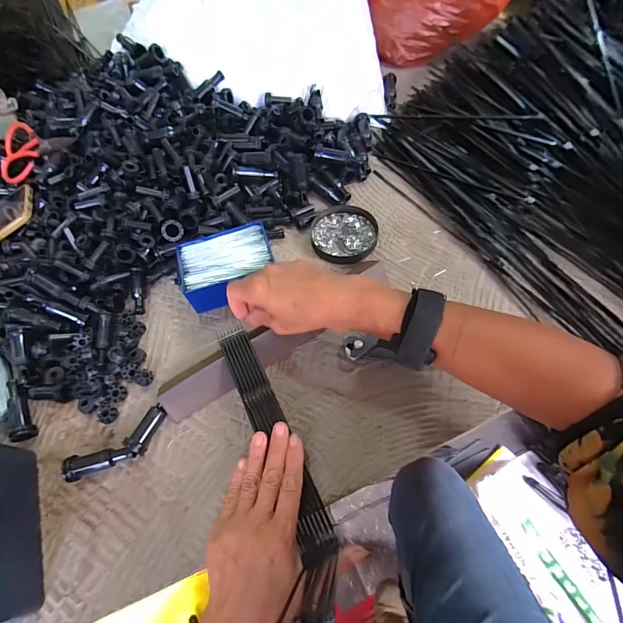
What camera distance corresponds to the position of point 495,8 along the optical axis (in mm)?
625

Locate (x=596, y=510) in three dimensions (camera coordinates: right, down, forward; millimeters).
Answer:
(170, 120, 221)

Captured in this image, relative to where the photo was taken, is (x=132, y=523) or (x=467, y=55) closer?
(x=132, y=523)

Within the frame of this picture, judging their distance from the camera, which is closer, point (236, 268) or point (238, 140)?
point (236, 268)

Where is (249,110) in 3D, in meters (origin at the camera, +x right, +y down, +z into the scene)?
(-0.093, -0.290, 0.520)

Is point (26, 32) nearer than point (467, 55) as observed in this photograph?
No

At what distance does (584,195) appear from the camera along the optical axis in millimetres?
452

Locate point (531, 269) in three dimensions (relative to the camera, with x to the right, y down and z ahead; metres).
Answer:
(0.254, -0.048, 0.434)

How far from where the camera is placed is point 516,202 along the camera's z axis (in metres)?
0.469

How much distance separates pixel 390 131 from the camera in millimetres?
554

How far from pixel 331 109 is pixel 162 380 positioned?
471 mm

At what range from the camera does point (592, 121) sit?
45.5 centimetres

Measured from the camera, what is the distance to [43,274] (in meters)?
0.420

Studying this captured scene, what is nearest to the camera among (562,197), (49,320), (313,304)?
(313,304)

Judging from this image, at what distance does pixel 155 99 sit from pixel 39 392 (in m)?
0.401

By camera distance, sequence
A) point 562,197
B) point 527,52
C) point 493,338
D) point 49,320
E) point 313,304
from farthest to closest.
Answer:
point 527,52, point 562,197, point 49,320, point 313,304, point 493,338

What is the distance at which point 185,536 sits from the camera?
12.17 inches

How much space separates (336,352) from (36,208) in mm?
438

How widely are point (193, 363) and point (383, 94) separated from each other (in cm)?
52.9

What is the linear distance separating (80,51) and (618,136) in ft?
3.228

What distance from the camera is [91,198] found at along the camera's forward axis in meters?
0.430

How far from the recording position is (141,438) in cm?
33.7

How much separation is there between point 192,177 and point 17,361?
0.293m
